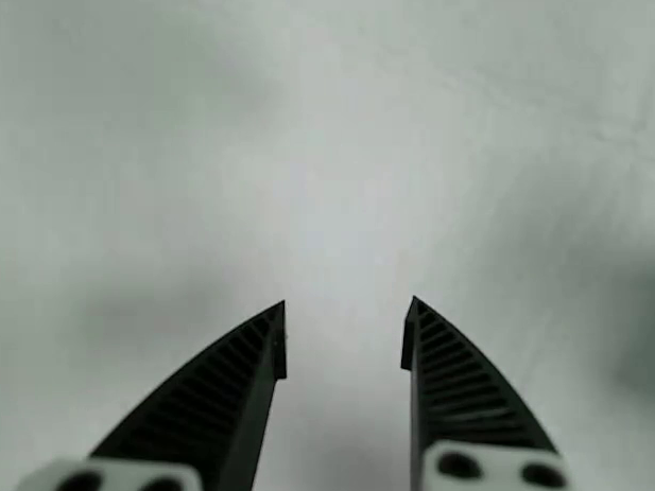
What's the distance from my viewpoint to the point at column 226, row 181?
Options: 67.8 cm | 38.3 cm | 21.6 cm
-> 21.6 cm
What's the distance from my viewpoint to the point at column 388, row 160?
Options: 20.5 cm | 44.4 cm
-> 20.5 cm
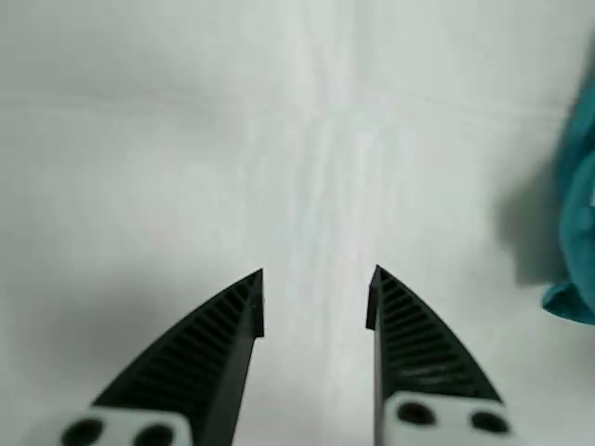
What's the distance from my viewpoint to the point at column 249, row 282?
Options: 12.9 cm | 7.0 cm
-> 12.9 cm
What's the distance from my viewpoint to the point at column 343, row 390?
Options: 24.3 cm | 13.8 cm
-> 24.3 cm
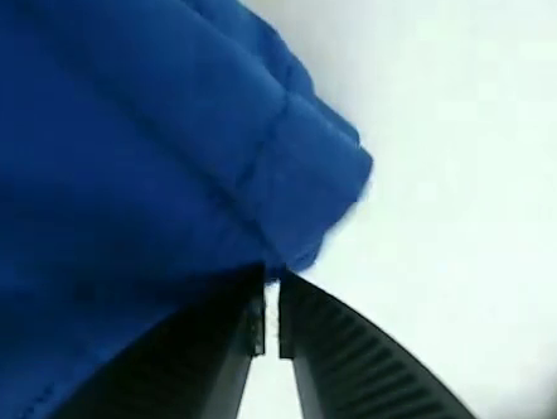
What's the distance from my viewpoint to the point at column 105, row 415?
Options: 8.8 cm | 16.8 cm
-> 8.8 cm
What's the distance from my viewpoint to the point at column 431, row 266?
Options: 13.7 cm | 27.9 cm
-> 13.7 cm
